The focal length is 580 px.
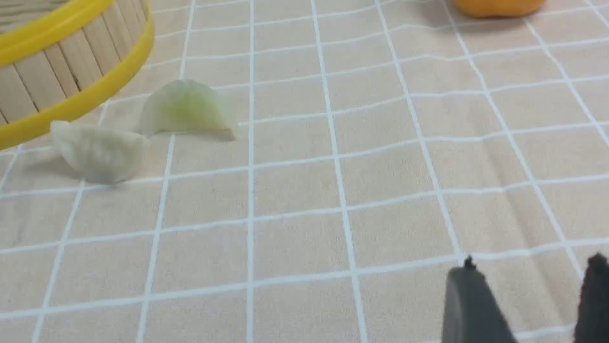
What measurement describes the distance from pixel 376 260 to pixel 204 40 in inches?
9.33

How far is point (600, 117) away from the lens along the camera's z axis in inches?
12.66

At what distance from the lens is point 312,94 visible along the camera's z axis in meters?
0.367

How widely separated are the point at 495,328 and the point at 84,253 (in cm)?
24.8

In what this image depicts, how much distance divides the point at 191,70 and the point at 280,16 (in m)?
0.085

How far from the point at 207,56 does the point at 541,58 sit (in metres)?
0.223

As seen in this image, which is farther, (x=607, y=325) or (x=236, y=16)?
(x=236, y=16)

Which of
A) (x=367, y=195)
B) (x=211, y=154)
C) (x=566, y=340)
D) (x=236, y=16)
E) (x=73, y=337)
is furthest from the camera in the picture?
(x=236, y=16)

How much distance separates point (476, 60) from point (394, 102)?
2.59 inches

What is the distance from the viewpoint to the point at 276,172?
319mm

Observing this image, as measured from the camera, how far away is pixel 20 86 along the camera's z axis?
34.3 centimetres

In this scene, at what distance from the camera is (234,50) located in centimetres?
41.3

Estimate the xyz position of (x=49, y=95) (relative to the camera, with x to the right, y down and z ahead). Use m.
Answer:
(-0.157, -0.047, 0.358)

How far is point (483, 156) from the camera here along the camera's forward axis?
0.311 metres

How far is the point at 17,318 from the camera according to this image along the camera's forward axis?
0.887 feet

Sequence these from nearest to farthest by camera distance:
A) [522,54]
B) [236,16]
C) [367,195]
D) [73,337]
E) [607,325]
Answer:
[607,325], [73,337], [367,195], [522,54], [236,16]

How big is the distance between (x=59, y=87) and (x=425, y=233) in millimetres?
239

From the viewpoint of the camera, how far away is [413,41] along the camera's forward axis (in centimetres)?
39.5

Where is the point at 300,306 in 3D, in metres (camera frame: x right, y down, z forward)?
(-0.002, 0.060, 0.257)

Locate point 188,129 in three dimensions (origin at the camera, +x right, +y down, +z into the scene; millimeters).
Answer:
(-71, -26, 355)

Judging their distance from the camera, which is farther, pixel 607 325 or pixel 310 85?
pixel 310 85

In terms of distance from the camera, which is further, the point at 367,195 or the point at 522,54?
the point at 522,54

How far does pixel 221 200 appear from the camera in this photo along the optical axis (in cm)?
30.9
